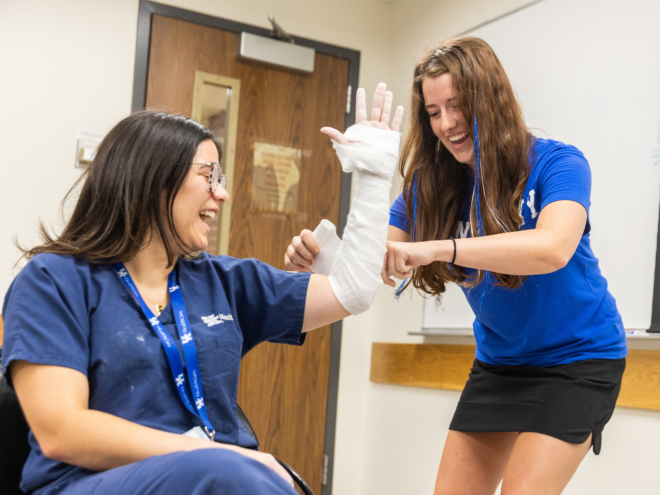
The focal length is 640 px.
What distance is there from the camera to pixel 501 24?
284 cm

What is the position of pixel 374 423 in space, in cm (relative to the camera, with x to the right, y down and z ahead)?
(24, 94, 343)

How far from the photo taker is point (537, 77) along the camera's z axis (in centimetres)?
263

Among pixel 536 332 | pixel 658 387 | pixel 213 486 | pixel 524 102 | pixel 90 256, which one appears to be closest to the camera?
pixel 213 486

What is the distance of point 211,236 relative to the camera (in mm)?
3240

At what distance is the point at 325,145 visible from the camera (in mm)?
3522

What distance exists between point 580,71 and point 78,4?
2.25 metres

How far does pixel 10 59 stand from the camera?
113 inches

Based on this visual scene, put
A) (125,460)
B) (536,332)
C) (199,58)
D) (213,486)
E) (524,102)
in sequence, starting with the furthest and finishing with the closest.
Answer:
1. (199,58)
2. (524,102)
3. (536,332)
4. (125,460)
5. (213,486)

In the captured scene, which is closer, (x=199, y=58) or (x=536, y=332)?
(x=536, y=332)

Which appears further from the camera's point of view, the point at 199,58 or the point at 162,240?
the point at 199,58

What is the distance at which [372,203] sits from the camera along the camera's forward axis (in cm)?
133

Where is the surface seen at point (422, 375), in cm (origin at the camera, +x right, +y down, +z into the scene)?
(44, 61, 305)

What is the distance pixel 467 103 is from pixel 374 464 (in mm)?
2406

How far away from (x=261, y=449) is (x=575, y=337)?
219 cm

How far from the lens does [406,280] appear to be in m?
1.90

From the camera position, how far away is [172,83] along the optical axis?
126 inches

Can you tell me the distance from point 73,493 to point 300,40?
2923mm

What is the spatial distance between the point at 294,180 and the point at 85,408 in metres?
2.51

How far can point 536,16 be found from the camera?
104 inches

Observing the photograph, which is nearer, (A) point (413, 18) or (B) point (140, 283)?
(B) point (140, 283)

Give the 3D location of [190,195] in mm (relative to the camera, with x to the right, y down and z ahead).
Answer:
(-276, -103, 1279)

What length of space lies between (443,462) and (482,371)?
24 cm
